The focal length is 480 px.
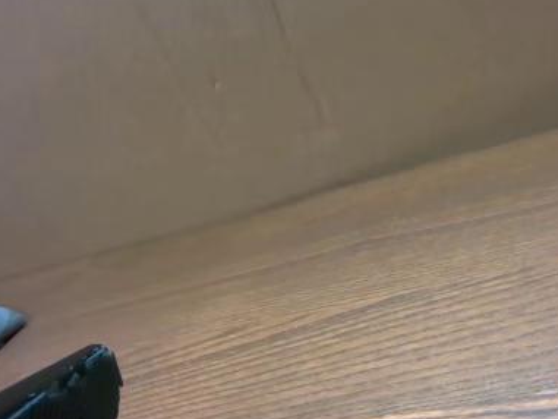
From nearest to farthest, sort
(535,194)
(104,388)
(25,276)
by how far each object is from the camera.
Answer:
(104,388) < (535,194) < (25,276)

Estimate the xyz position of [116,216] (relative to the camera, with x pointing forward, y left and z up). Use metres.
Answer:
(0.733, 0.235, -0.009)

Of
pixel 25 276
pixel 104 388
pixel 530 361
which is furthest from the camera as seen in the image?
pixel 25 276

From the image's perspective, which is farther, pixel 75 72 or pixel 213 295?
pixel 75 72

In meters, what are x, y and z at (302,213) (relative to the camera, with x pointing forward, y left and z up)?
(0.622, -0.032, -0.005)

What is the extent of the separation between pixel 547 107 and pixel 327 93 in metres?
0.276

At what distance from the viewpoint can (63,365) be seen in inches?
3.39

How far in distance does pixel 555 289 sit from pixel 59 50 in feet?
1.876

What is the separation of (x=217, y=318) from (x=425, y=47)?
375mm

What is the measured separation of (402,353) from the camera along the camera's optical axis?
13.43 inches

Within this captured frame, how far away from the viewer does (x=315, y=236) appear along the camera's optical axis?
21.67 inches

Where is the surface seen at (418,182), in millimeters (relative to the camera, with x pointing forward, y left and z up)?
(565, -171, 33)

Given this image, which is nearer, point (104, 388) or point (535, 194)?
point (104, 388)

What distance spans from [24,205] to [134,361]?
1.249 ft

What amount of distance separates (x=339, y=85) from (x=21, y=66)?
37.7 cm

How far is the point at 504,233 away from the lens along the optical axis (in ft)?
1.343

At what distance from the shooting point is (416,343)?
0.343m

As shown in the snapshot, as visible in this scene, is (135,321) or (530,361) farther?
(135,321)

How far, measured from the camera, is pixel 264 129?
61.0cm

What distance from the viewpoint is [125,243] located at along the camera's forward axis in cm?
76.7

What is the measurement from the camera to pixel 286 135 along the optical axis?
0.612 m

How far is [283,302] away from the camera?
1.523 feet

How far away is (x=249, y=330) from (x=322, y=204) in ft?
0.735
